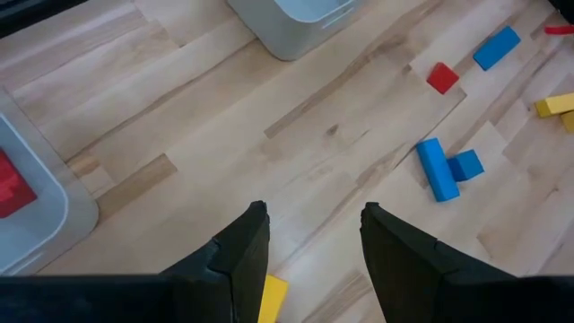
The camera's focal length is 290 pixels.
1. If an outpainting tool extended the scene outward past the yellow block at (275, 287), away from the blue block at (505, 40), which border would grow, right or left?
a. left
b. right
a
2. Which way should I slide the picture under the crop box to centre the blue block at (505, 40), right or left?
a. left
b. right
a
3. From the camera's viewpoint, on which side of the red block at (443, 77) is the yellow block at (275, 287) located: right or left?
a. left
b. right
a
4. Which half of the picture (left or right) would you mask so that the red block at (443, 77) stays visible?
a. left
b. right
a
